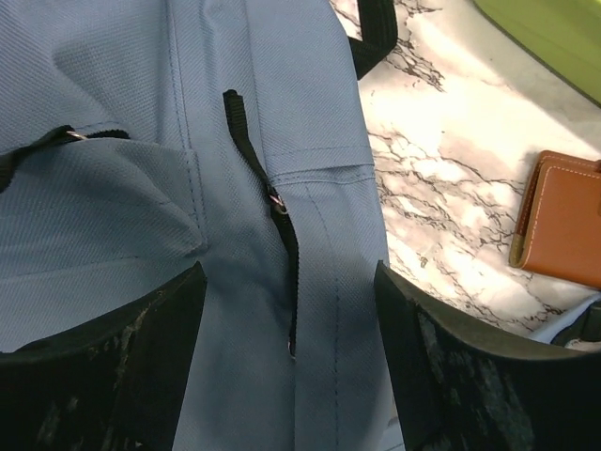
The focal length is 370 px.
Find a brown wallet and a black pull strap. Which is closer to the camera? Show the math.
Brown wallet: pixel (563, 221), depth ≈ 23.2 cm
Black pull strap: pixel (245, 141), depth ≈ 15.6 cm
Compare the depths: 15.6 < 23.2
Closer to the camera: black pull strap
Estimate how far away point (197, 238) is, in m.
0.152
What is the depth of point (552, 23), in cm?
21.0
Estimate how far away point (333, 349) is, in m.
0.150
